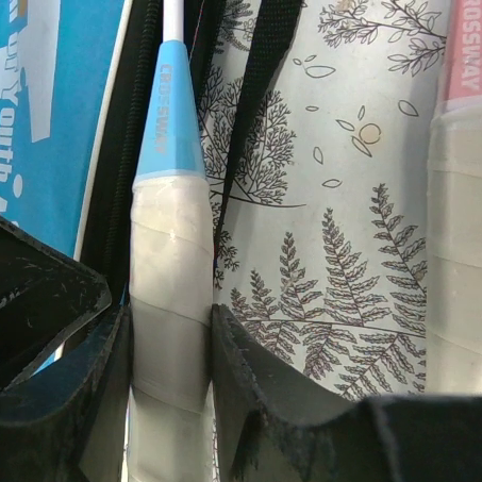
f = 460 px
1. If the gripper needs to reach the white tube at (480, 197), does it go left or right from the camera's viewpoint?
right
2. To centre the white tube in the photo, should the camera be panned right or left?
right
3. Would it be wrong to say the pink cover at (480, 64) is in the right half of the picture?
no
